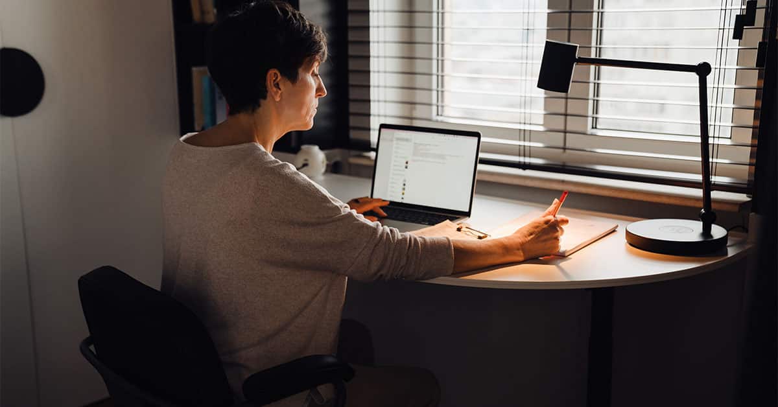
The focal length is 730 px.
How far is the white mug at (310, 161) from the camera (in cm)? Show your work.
Endpoints: (311, 144), (311, 178)
Real size ≈ 11.5 cm
Size in pixels = 178 − 144 = 34 px
Depth = focal length × real size / size in pixels = 730 × 11.5 / 34 = 246.9 cm
